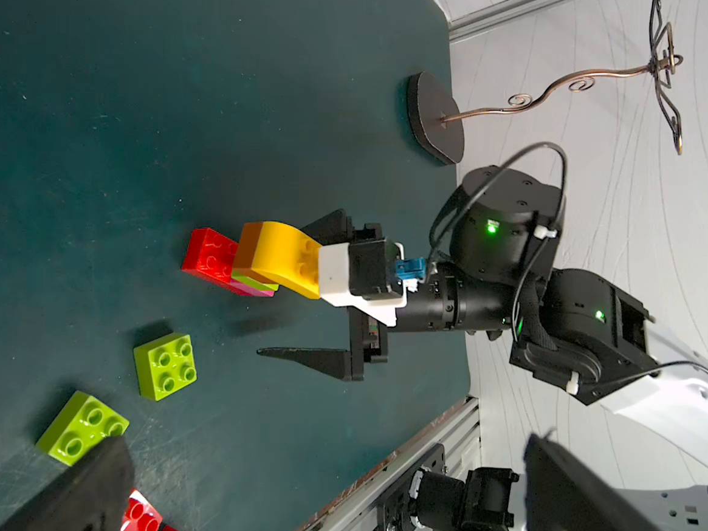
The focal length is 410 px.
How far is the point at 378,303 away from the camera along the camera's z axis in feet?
0.84

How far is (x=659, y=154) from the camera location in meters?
0.69

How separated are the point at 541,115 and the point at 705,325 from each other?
412 millimetres

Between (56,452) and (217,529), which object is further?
(217,529)

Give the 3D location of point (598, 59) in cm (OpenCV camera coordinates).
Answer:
(43.9, -35.0, 73.6)

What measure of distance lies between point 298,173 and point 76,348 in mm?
241

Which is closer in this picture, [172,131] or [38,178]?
[38,178]

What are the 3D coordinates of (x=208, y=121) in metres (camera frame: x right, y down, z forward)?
(-0.118, -0.110, 0.315)

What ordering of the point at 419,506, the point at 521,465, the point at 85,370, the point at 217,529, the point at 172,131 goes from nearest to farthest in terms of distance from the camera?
the point at 85,370, the point at 172,131, the point at 217,529, the point at 419,506, the point at 521,465

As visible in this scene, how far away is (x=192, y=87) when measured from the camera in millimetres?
303

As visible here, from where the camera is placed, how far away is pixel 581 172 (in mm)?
740

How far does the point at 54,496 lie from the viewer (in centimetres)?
7.3

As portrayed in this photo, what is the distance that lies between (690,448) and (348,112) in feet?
1.39

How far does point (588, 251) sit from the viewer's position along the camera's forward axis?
2.408 ft

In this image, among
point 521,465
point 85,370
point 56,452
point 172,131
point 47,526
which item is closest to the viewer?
point 47,526

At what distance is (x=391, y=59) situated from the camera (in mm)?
586

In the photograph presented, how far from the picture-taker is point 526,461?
101 mm

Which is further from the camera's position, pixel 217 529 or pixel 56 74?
pixel 217 529

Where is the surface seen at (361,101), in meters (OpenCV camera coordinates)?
(0.009, -0.200, 0.517)

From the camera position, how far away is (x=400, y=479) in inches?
21.54

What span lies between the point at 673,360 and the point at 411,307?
184 millimetres

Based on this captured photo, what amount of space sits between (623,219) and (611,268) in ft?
0.26

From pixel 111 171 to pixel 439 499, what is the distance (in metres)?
0.51
